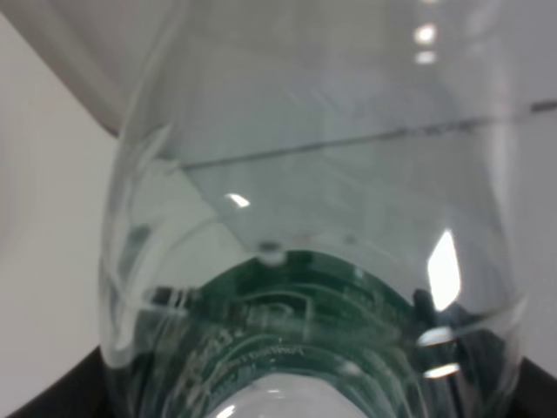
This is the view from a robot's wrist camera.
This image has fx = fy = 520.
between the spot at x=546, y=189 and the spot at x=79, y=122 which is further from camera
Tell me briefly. It would be the spot at x=546, y=189.
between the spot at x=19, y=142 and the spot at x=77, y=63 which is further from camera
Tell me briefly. It would be the spot at x=77, y=63.
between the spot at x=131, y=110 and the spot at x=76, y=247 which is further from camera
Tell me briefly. It would be the spot at x=131, y=110.
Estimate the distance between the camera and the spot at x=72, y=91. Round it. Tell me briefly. It's roughly 24 centimeters from the lens.
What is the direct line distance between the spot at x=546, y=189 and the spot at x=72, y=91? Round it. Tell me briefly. My estimate is 25 centimeters.
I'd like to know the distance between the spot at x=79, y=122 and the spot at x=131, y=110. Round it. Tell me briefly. 3 centimeters
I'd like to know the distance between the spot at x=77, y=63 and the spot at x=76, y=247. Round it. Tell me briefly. 9 centimeters or so.
